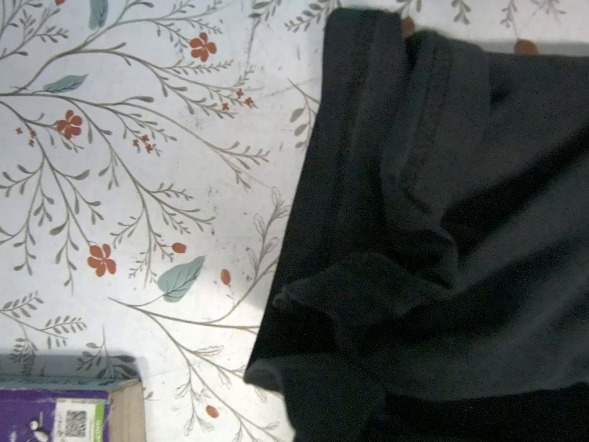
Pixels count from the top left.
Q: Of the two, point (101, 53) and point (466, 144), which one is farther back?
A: Probably point (101, 53).
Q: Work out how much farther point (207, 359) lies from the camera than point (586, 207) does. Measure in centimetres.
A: That's about 5.7 centimeters.
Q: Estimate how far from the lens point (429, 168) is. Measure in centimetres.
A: Depth: 12.4 centimeters.
